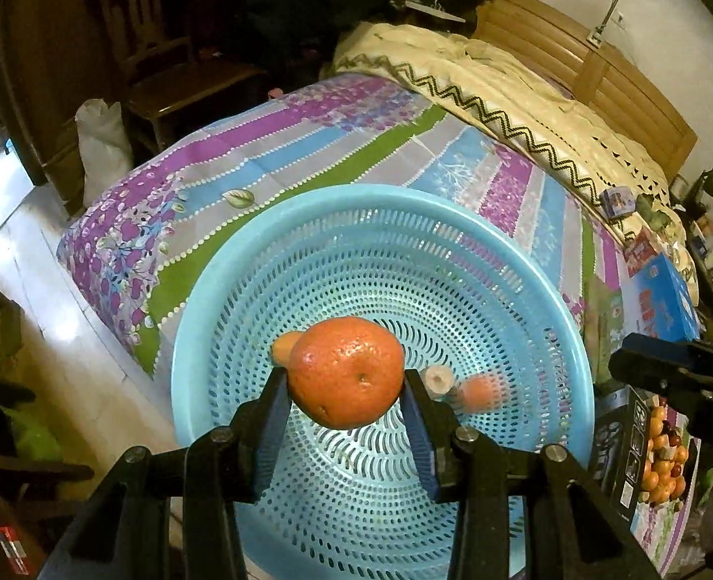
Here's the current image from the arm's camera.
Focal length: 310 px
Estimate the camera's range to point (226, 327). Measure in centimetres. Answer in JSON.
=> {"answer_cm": 20.2}
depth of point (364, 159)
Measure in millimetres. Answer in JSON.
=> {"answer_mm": 469}
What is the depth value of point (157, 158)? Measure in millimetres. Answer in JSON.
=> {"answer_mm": 387}
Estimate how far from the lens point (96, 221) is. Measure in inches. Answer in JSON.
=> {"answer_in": 12.2}
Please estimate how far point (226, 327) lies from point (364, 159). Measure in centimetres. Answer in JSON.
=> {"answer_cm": 37.3}
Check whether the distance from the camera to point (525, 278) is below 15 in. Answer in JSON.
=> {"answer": true}
